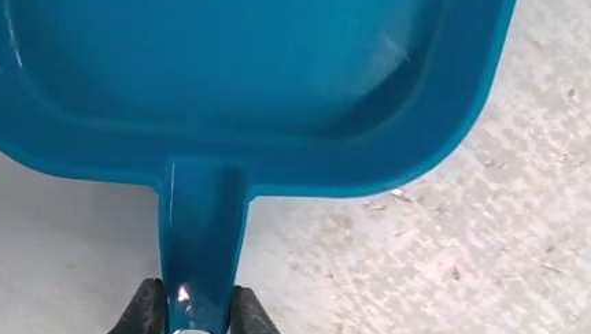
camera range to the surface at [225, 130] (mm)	150
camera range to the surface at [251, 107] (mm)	150
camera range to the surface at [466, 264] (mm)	169
